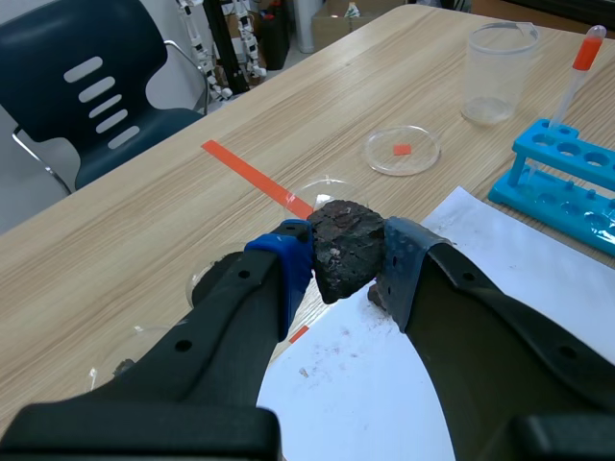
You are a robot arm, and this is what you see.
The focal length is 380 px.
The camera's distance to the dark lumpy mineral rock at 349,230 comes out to 13 centimeters.
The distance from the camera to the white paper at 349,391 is 29 centimeters.
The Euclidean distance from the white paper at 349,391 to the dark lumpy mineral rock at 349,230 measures 20 centimeters.
